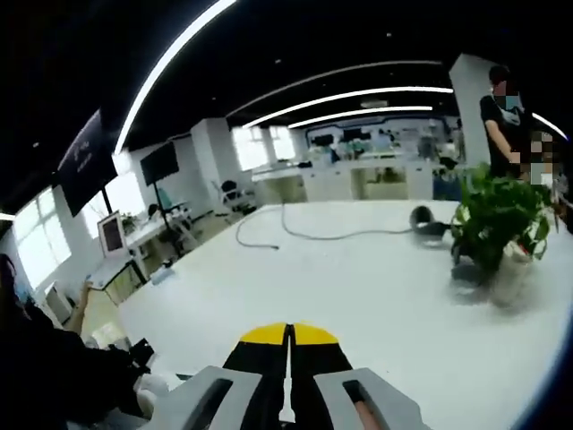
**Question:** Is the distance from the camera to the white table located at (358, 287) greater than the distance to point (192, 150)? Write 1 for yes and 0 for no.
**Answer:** 0

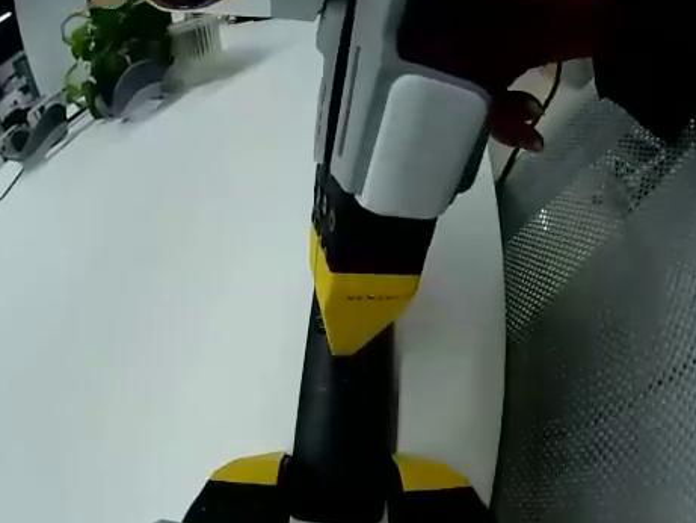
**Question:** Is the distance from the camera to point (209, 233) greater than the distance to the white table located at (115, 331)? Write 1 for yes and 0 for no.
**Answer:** 1

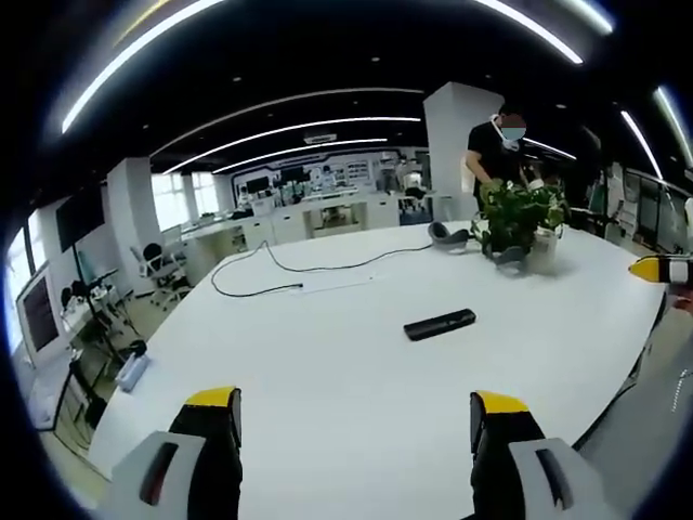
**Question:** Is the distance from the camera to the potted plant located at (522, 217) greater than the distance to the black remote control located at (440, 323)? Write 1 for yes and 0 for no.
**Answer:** 1

